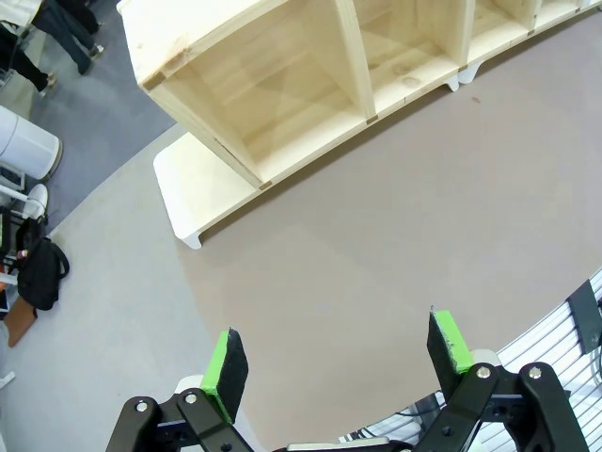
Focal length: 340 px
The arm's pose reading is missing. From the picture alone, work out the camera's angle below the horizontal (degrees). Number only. 68
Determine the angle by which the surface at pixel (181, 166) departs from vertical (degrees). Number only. 87
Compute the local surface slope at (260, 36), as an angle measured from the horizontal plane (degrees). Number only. 88
